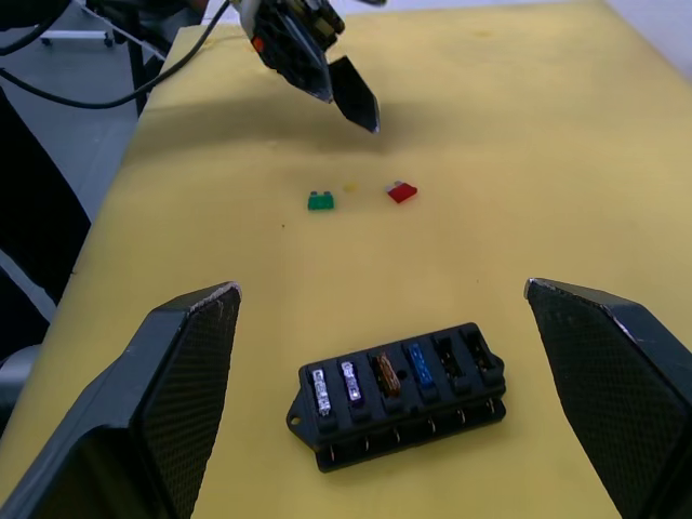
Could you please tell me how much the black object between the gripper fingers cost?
I'm sorry, but I can't tell its price from the photo.
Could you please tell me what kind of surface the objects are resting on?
A yellow tabletop.
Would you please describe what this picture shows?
A black fuse holder with several fuses lies on a yellow table between two dark gripper fingers, with a small green piece and a small red piece beyond it and another robotic gripper at the top.
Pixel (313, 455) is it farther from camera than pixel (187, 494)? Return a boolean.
True
